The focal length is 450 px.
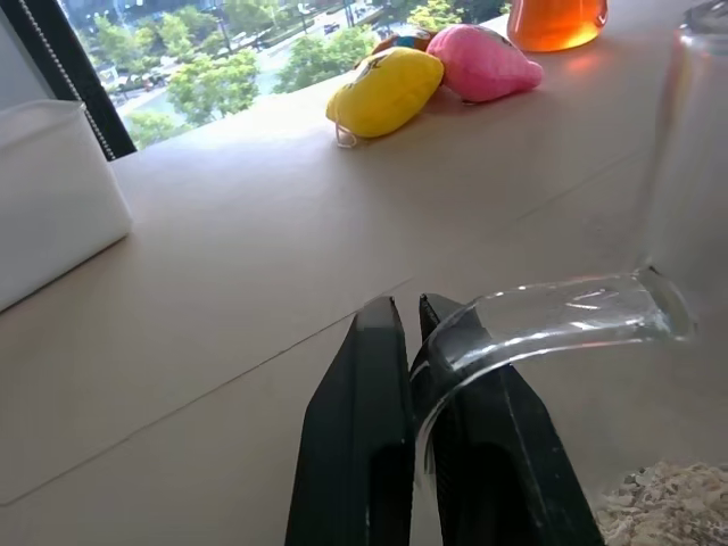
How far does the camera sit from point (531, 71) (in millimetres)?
383

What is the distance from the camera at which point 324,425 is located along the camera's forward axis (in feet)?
0.211

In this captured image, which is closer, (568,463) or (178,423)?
(568,463)

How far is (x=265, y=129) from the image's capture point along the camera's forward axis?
0.461 m

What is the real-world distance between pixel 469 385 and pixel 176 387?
16.0cm

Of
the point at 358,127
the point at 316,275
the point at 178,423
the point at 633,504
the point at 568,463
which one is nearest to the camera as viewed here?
the point at 568,463

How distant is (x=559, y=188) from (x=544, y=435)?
8.58 inches

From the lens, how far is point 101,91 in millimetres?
585

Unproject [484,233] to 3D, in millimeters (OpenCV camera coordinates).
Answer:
(59, -20, 230)

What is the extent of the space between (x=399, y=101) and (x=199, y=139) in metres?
0.238

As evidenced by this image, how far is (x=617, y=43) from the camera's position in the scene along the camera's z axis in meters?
0.446

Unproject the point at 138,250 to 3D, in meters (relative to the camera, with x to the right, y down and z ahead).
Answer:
(-0.151, -0.015, 0.303)

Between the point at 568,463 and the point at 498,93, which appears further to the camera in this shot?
the point at 498,93

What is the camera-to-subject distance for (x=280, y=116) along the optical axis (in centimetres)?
48.4

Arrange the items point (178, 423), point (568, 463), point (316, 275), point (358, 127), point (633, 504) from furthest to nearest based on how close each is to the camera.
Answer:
1. point (358, 127)
2. point (316, 275)
3. point (178, 423)
4. point (633, 504)
5. point (568, 463)

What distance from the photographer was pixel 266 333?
20.7 cm

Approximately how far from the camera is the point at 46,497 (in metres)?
0.162

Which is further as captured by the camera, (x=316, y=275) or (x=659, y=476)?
(x=316, y=275)

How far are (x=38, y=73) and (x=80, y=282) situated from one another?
439 millimetres

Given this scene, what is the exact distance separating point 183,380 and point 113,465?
0.040 meters

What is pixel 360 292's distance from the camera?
216 mm

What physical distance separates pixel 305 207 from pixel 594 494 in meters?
0.229

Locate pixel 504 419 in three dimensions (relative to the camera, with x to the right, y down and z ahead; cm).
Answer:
(1.9, 2.0, 6.4)
